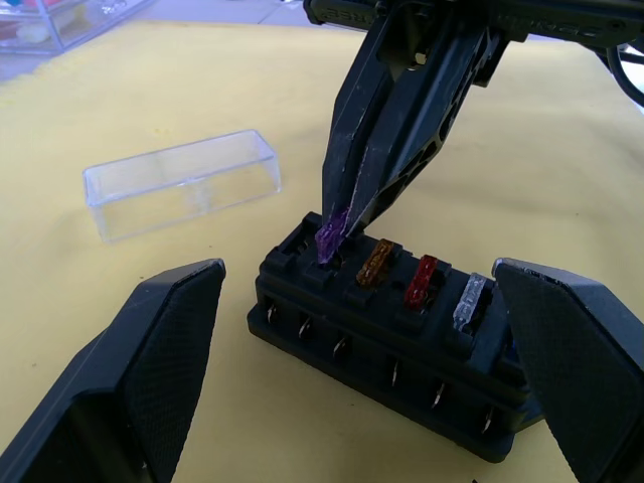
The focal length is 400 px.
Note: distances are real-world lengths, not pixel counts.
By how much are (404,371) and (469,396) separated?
21mm

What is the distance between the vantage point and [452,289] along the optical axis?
135 millimetres

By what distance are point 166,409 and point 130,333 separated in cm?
1.6

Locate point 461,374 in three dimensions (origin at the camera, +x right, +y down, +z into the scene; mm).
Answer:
(41, 40, 119)

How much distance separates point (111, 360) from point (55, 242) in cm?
16.8

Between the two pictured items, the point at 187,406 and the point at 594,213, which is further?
the point at 594,213

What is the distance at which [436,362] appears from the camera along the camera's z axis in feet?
0.400

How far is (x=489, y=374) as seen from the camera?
0.114 meters

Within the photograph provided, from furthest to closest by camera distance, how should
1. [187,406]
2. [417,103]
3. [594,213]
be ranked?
[594,213], [417,103], [187,406]

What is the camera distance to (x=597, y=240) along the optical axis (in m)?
0.198

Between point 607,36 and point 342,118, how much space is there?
0.252 feet

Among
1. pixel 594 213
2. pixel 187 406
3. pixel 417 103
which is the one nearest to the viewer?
pixel 187 406

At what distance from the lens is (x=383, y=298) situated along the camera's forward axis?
0.441ft

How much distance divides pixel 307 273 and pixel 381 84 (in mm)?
66

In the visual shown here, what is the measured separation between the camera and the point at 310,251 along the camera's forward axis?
150 millimetres

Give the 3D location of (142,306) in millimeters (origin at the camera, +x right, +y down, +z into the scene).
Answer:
(-32, 12, 71)

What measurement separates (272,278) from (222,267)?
0.042m

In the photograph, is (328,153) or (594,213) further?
(594,213)

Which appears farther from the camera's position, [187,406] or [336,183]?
[336,183]

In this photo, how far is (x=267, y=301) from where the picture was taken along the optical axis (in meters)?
0.151

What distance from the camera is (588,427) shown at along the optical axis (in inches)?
2.66

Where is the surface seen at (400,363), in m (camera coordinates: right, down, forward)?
(0.025, 0.040, 0.130)

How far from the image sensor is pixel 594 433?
0.217 feet
